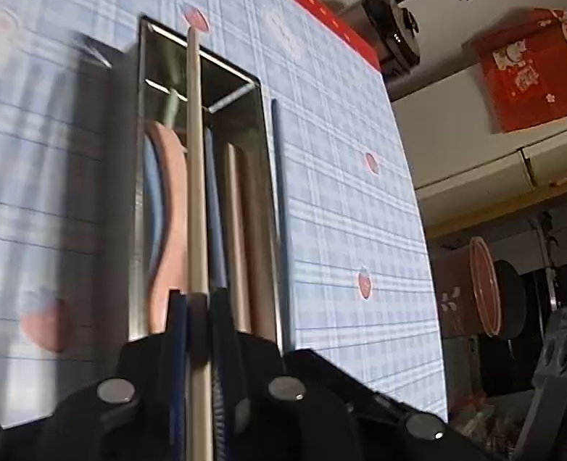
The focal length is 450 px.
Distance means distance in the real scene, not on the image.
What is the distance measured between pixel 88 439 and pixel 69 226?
148mm

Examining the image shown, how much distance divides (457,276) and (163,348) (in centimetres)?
105.1

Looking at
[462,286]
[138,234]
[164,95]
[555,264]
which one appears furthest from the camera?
[555,264]

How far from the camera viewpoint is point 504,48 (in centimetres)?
162.4

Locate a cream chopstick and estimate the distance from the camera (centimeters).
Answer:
(196, 180), 14.8 centimeters

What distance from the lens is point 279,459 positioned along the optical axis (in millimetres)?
72

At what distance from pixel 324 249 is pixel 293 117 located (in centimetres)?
12.0

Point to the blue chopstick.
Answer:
(280, 193)

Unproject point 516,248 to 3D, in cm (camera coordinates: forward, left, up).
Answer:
(327.3, -190.5, -17.3)

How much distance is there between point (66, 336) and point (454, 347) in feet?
10.850

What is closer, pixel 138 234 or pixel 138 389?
pixel 138 389

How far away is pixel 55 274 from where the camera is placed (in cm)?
17.9

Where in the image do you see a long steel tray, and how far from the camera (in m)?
[137, 193], 0.178 m

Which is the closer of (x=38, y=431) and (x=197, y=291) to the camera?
(x=38, y=431)

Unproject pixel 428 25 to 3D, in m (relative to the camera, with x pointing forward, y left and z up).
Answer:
(1.680, -0.645, 0.833)

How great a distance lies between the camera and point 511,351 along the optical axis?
3.166m

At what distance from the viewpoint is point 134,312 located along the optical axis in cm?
16.5

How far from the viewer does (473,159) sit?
66.94 inches

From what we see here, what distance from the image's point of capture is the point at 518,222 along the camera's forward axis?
10.319 ft

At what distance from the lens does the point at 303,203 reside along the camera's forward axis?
36.2cm
